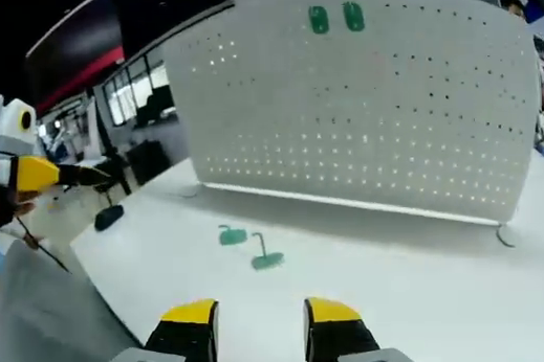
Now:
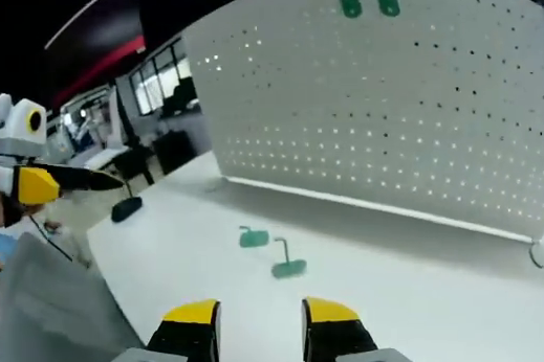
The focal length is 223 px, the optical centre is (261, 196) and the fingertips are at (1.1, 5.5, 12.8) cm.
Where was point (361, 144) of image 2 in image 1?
[329, 147]
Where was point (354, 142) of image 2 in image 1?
[323, 145]
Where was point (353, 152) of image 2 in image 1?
[321, 154]
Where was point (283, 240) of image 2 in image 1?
[259, 235]
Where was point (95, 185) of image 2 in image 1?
[85, 182]
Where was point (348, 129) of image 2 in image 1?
[317, 133]
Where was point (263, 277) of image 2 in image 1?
[244, 270]
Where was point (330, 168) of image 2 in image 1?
[300, 170]
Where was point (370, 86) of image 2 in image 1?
[337, 94]
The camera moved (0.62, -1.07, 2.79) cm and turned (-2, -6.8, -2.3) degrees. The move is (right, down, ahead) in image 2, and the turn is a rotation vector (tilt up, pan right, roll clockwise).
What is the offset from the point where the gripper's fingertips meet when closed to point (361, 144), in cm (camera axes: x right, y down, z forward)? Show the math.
Match in image 1: (329, 147)
Lens distortion: small
Without the rotation = (329, 147) rotated by (2, 6.8, 2.3) degrees = (362, 140)
Disparity in y = 140 − 144 = -4 px, too small to triangulate
Depth ≈ 29.6 cm
Right of the camera ≈ 14.6 cm
Down from the camera ≈ -7.6 cm
From the fingertips = (right, down, depth) − fingertips = (14.6, -7.6, 29.6) − (1.1, 5.5, 12.8) = (13.5, -13.1, 16.8) cm
If I closed now, would that point be between the fingertips? no
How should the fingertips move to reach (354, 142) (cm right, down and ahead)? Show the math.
Match in image 1: (323, 145)
Lens distortion: small
Without the rotation = (323, 145) rotated by (2, 6.8, 2.3) degrees = (356, 138)
Disparity in y = 138 − 142 = -4 px, too small to triangulate
Depth ≈ 30.1 cm
Right of the camera ≈ 13.8 cm
Down from the camera ≈ -8.0 cm
From the fingertips = (right, down, depth) − fingertips = (13.8, -8.0, 30.1) − (1.1, 5.5, 12.8) = (12.7, -13.5, 17.3) cm
If I closed now, would that point be between the fingertips? no
